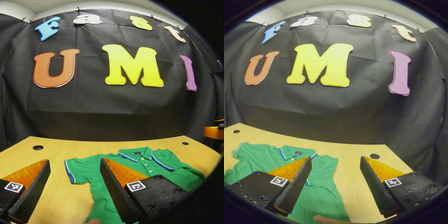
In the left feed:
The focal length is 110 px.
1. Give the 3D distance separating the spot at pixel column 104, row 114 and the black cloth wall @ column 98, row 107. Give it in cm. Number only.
5.2
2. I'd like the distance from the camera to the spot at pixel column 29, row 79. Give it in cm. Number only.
46.9
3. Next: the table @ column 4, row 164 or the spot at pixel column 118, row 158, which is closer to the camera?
table @ column 4, row 164
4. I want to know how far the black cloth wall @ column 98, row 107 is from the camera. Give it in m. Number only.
0.527
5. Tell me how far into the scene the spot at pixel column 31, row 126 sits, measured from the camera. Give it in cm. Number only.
49.0
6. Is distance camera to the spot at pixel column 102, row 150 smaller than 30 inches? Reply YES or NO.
YES
